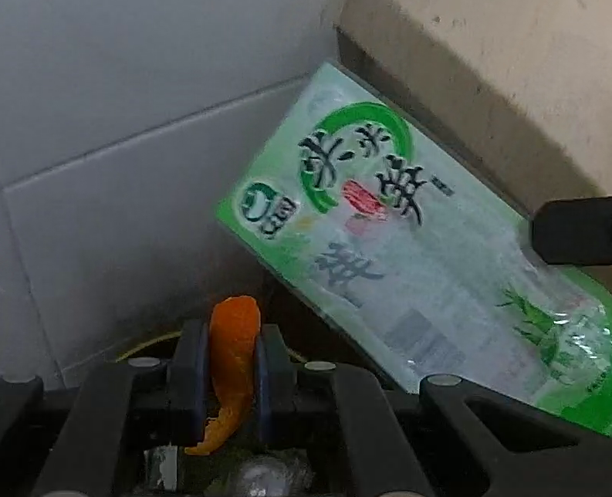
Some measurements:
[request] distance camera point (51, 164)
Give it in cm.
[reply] Its depth is about 23.9 cm.
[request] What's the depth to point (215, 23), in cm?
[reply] Roughly 24.0 cm from the viewpoint.
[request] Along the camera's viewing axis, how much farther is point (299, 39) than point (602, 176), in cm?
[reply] by 5.6 cm
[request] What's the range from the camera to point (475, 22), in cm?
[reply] Roughly 27.4 cm.
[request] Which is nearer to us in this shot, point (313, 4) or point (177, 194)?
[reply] The nearer one is point (313, 4).
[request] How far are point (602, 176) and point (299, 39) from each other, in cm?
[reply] Close to 16.6 cm.
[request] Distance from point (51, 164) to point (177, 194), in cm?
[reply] I get 9.0 cm.
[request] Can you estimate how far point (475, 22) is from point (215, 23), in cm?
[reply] I'd say 13.4 cm.
